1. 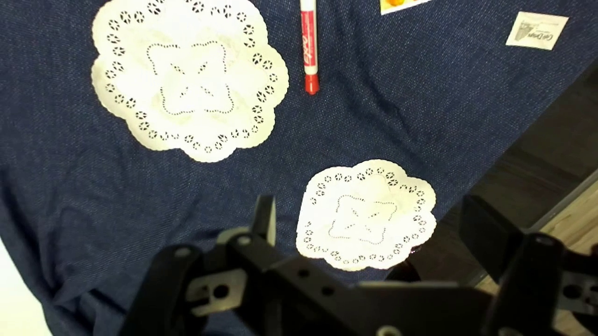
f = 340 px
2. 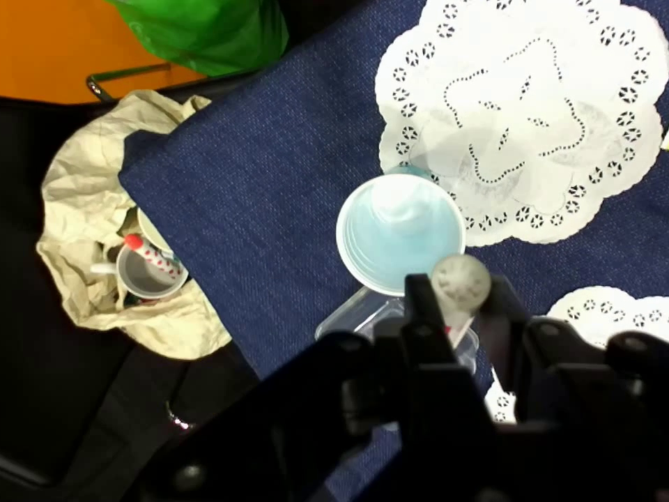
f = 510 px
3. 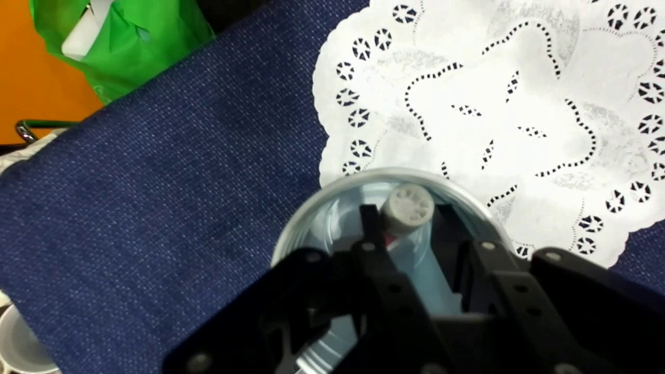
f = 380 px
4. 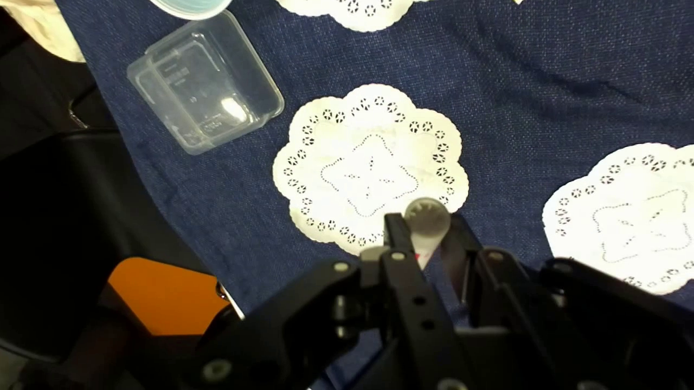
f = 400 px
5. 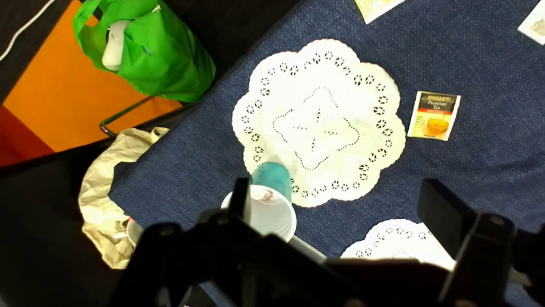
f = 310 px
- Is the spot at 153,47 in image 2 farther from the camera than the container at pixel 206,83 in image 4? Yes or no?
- yes
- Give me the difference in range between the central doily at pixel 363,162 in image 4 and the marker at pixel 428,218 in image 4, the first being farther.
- 339mm
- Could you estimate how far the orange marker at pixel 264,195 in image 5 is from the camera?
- 413mm
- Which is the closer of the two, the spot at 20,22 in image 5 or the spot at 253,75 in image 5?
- the spot at 253,75 in image 5
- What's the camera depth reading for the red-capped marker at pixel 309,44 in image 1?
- 411mm
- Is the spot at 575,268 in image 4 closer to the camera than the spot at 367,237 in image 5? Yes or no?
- yes
